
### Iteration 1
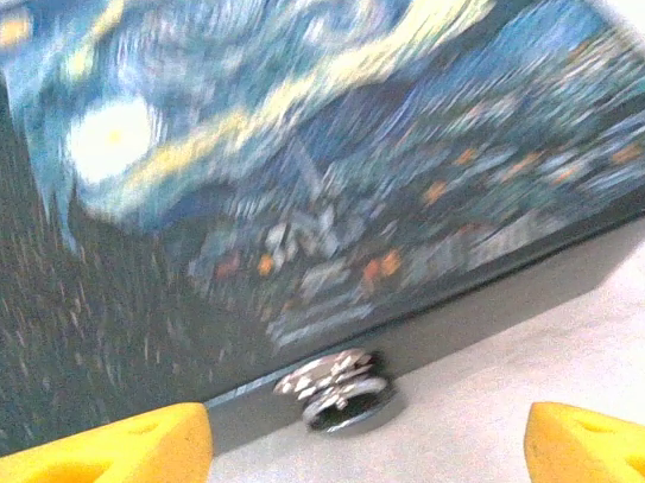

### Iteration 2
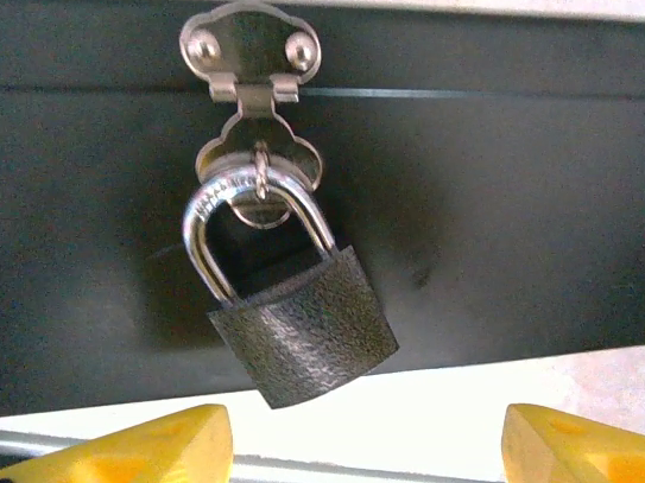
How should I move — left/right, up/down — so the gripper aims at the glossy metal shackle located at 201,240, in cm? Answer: Left 3.1 centimetres / up 3.6 centimetres.
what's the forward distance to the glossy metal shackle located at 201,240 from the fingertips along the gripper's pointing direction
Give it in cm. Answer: Roughly 1.1 centimetres.
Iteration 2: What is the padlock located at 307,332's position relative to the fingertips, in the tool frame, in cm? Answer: Left 1.2 centimetres / up 1.7 centimetres / forward 0.9 centimetres.
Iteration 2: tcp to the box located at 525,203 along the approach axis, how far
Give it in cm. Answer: Roughly 3.1 centimetres.
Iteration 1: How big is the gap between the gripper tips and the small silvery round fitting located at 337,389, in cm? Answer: Roughly 3.9 centimetres.
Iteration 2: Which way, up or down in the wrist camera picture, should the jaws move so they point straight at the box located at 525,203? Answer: Up.
